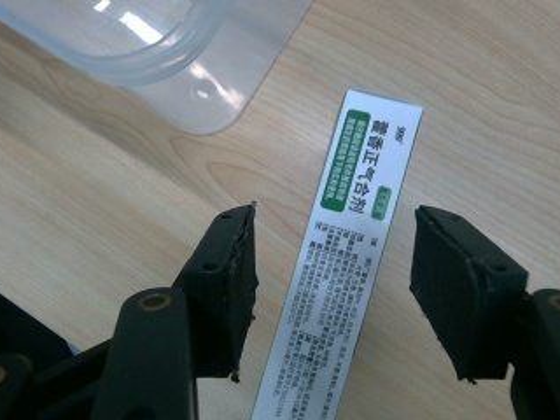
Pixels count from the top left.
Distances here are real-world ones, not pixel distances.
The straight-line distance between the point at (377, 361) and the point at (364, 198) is 0.127 m.
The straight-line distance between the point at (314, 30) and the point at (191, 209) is 0.132 m.
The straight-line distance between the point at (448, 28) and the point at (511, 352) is 0.214 m.
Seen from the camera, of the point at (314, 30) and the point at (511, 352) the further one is the point at (314, 30).
